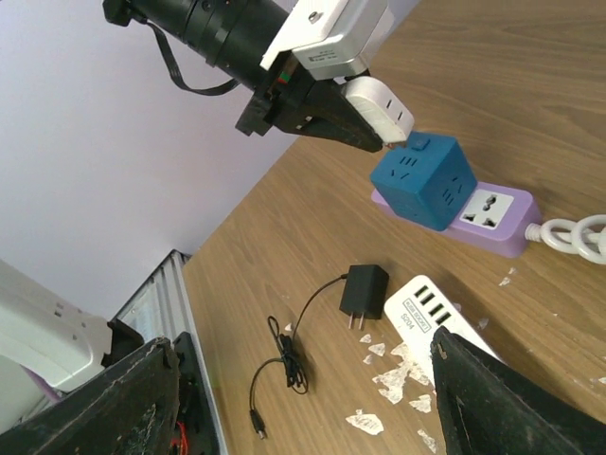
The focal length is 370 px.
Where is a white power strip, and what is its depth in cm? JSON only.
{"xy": [418, 308], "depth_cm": 30.7}
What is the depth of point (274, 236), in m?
0.54
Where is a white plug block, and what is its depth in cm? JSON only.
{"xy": [369, 95], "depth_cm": 24.3}
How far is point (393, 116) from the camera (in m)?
0.25
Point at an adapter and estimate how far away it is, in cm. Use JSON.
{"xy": [363, 300], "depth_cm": 35.1}
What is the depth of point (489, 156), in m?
0.37
